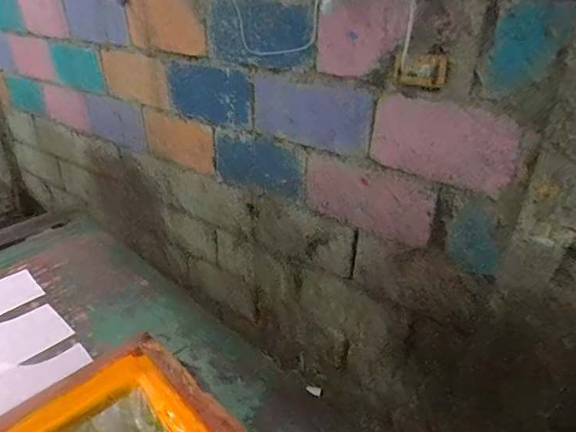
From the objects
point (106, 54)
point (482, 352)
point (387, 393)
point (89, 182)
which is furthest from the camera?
point (89, 182)

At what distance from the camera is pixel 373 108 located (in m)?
1.211

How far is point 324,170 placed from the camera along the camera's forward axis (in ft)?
4.541

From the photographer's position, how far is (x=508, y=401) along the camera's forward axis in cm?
131.6

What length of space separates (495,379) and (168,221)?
4.719ft

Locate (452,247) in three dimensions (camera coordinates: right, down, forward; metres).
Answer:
(0.442, 0.086, 1.238)

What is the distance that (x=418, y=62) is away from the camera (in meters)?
1.067

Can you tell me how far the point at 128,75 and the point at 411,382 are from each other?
1.604 meters

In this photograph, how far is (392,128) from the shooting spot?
1.196 meters

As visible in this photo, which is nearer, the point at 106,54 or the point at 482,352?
the point at 482,352

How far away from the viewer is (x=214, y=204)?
1.817 meters

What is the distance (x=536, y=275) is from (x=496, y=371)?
1.311 feet

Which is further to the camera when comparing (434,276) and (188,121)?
(188,121)

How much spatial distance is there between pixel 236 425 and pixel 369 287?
37.39 inches

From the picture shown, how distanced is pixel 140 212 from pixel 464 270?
5.024ft

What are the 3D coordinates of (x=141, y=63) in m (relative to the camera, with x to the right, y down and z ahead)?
(-0.581, -0.606, 1.746)

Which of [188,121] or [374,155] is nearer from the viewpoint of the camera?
[374,155]

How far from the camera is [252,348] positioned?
204.0 cm

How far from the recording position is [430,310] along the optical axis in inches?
54.80

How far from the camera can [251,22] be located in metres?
1.316

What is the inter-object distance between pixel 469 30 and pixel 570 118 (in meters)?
0.290

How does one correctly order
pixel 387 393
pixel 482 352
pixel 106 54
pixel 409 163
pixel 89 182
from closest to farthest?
1. pixel 409 163
2. pixel 482 352
3. pixel 387 393
4. pixel 106 54
5. pixel 89 182

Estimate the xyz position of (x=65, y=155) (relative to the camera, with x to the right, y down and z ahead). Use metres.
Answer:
(-1.260, -0.340, 2.469)
